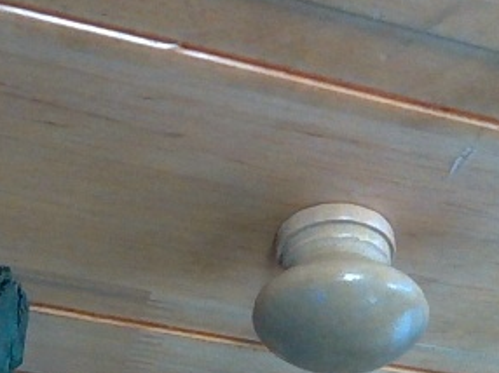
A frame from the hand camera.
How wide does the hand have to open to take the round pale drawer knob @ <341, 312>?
2.1 centimetres
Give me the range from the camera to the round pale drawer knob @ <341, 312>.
9.5 centimetres
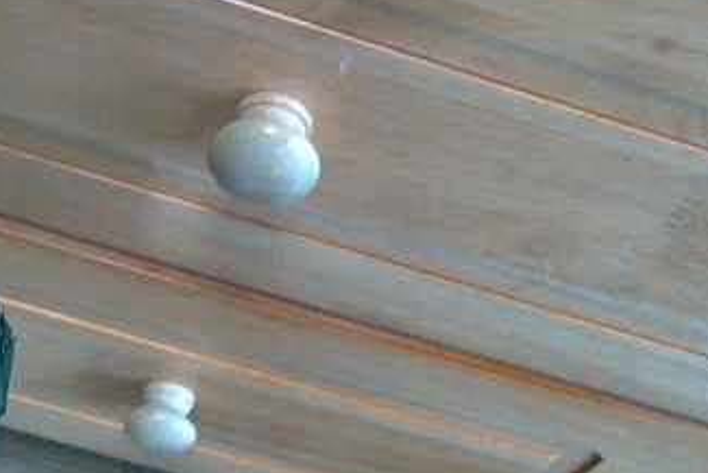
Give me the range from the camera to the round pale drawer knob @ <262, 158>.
18.8 centimetres
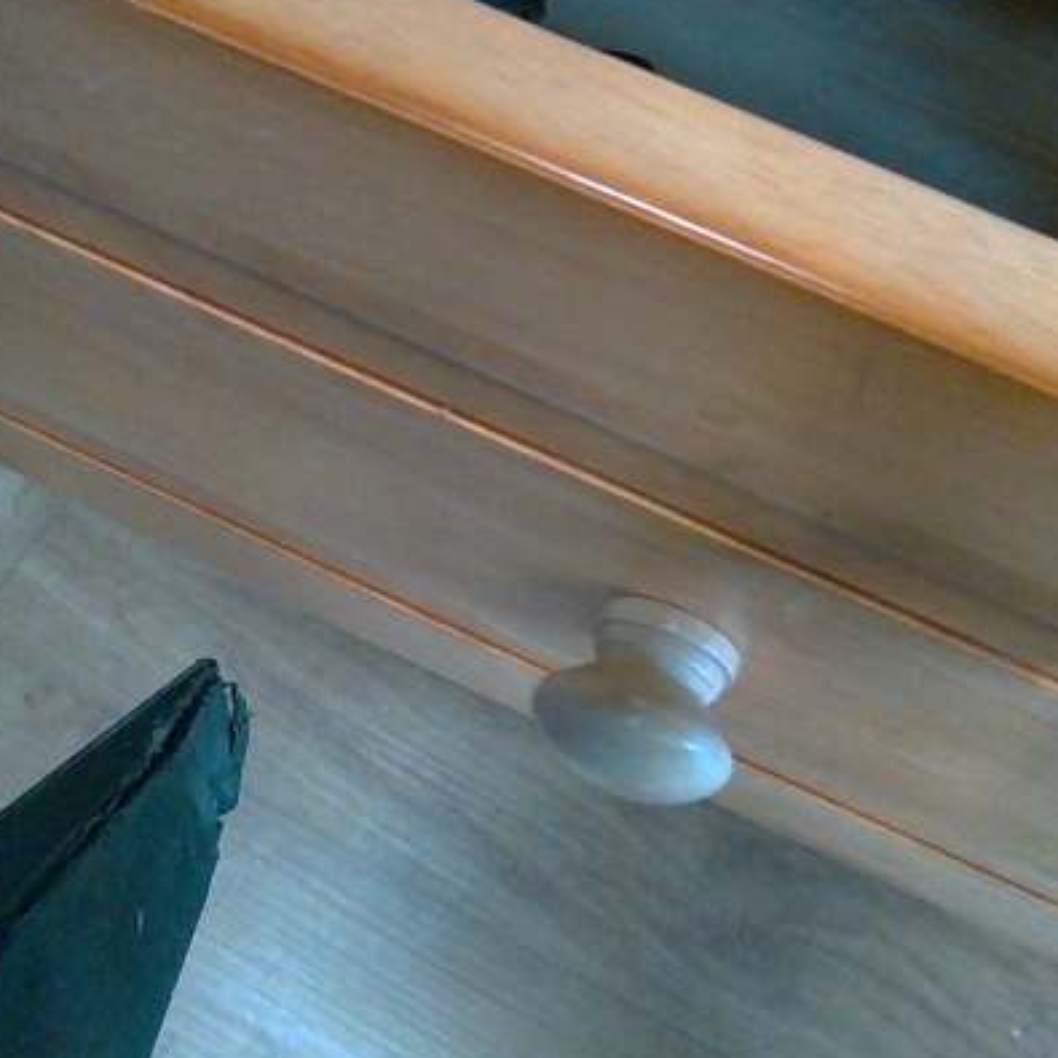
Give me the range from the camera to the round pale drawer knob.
11.1 centimetres
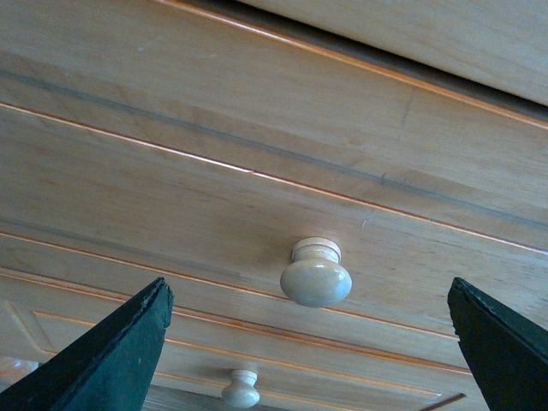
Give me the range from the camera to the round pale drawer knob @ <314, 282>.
11.6 centimetres
